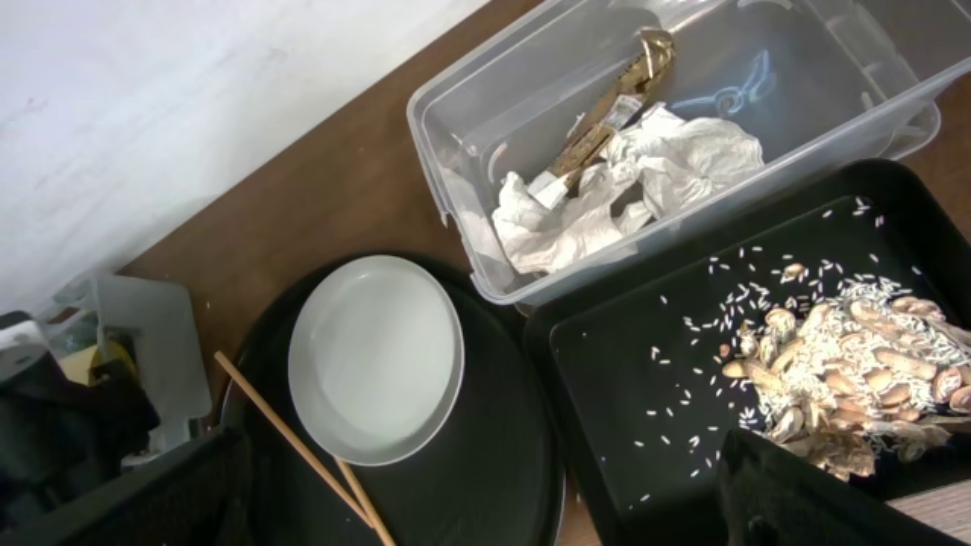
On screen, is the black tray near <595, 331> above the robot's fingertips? yes
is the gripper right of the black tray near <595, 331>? no
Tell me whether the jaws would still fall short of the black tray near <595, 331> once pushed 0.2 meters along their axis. yes
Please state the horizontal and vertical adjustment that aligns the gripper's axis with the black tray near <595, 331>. right by 0.088 meters, down by 0.132 meters
